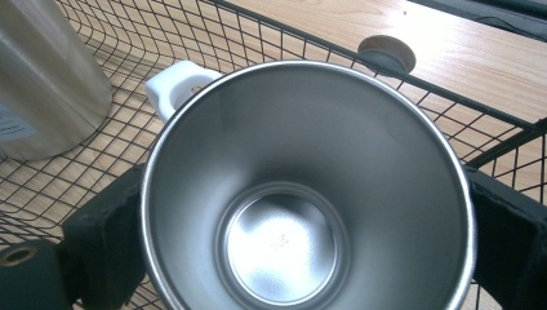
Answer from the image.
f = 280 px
steel cup in view = Y
point <287, 282> z-depth (centimeters) = 10.4
point <99, 74>–point <382, 25> distance (centimeters) = 24.0
